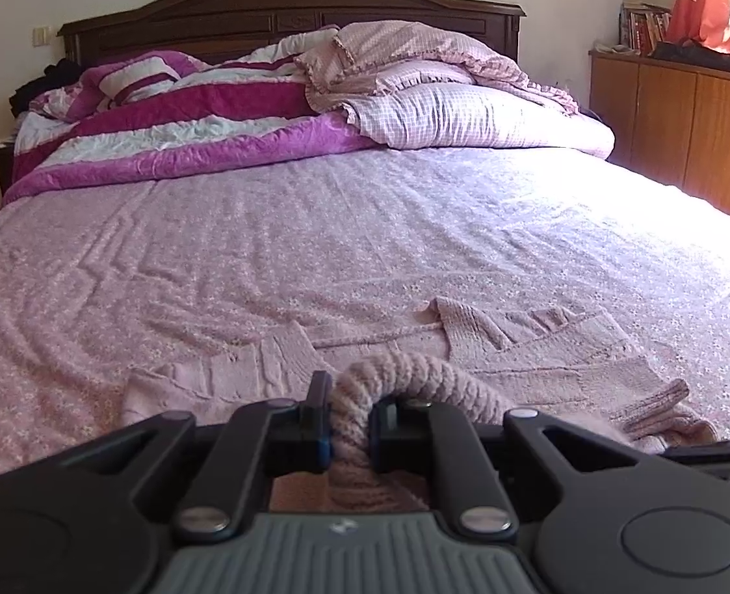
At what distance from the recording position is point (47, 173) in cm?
110.7

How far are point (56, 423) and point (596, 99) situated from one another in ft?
9.02

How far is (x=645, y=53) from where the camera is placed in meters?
2.04

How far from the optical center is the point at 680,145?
1749 mm

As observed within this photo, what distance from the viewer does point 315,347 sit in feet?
1.52

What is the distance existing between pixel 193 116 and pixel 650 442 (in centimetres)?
161.3

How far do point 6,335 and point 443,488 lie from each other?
601mm

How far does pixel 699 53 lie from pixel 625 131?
2.053 feet

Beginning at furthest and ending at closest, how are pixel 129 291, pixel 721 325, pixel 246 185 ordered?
pixel 246 185 → pixel 129 291 → pixel 721 325

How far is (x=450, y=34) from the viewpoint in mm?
1435

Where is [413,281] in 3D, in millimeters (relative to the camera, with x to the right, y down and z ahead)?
(59, -19, 580)

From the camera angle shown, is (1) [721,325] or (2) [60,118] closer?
(1) [721,325]

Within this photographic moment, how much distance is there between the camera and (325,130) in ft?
4.01

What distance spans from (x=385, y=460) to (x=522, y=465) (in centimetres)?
3.2

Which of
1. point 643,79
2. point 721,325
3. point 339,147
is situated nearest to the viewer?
point 721,325

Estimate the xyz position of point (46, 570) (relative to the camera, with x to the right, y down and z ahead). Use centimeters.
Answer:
(-3.9, 3.5, 4.3)

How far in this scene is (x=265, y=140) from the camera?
1.19m

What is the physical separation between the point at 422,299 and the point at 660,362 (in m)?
0.28

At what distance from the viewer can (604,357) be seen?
412 mm

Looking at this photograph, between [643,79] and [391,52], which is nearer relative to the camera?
[391,52]

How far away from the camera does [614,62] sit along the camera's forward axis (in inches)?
81.56

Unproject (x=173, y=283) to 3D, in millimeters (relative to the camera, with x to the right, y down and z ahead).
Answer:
(-256, -15, 611)

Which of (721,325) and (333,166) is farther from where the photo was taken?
(333,166)
